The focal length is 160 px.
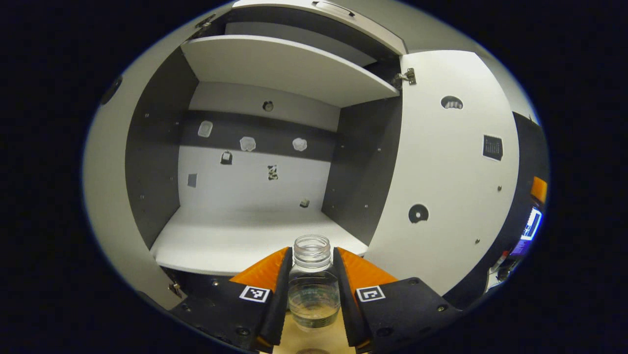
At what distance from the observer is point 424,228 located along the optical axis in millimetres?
202

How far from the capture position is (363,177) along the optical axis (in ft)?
1.203

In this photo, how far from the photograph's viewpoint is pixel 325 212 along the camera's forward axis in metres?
0.500

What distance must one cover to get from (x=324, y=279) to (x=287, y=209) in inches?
14.85

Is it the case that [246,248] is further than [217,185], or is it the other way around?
[217,185]

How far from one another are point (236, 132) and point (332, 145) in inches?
11.55

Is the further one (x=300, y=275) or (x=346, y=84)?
(x=346, y=84)

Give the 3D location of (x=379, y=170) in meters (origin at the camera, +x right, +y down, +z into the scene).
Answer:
(0.144, -0.021, 0.324)

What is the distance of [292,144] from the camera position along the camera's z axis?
0.429 metres

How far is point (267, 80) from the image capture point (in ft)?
1.028

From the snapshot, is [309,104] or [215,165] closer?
[215,165]

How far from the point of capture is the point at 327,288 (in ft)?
0.319

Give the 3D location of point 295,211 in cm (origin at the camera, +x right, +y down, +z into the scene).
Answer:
(-5.9, 11.6, 48.2)

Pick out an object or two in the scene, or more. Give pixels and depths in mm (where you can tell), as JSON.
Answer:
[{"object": "tan tabletop", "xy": [294, 339]}, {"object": "open cabinet", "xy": [255, 147], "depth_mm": 389}]

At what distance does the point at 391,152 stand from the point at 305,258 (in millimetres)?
284

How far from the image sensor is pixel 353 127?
417 mm

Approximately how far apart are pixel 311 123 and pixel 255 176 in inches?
9.34

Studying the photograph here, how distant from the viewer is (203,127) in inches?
12.39
